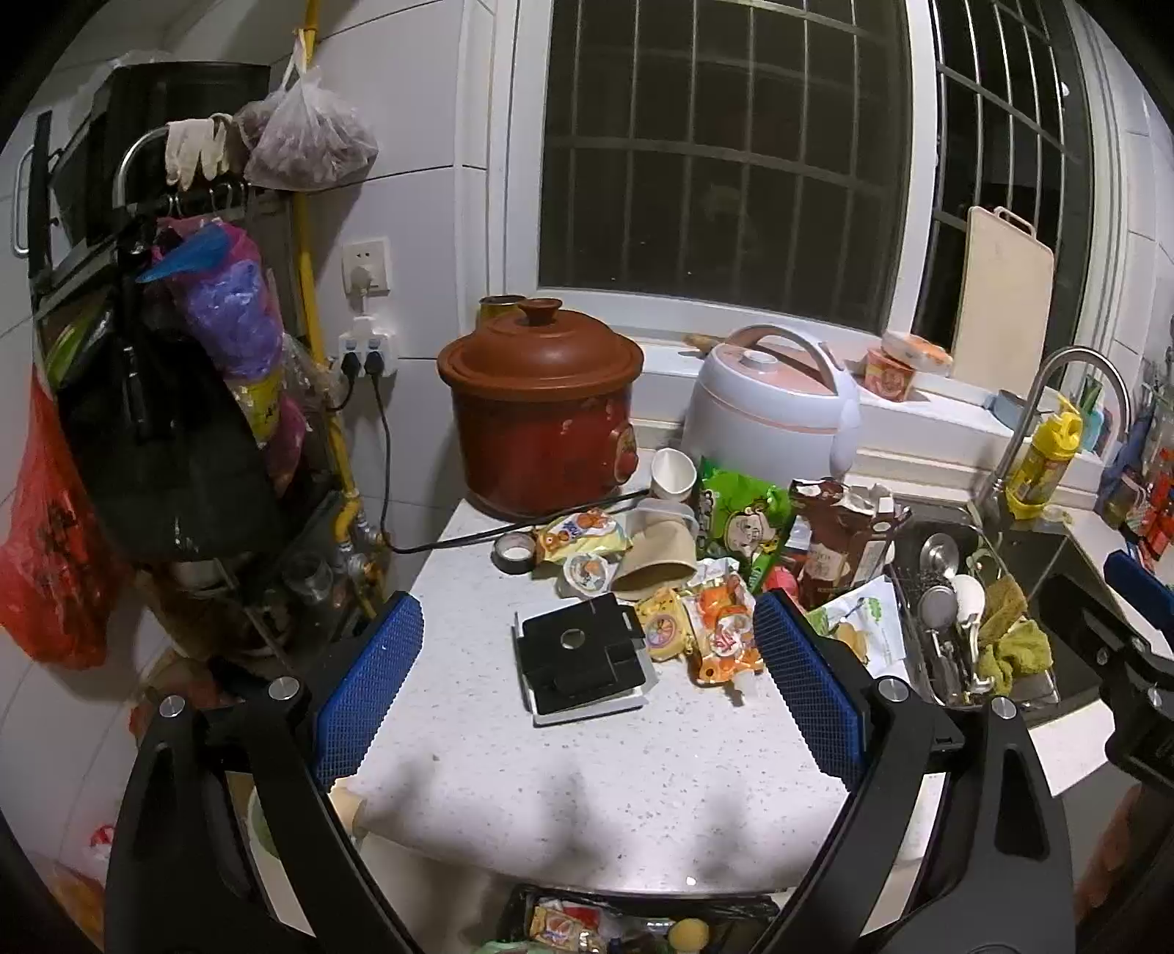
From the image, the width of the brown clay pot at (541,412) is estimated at 0.200 m.
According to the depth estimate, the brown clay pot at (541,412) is 0.437 m from the camera.
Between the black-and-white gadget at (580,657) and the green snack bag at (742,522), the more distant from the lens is the green snack bag.
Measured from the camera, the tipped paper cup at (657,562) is 0.402 m away.
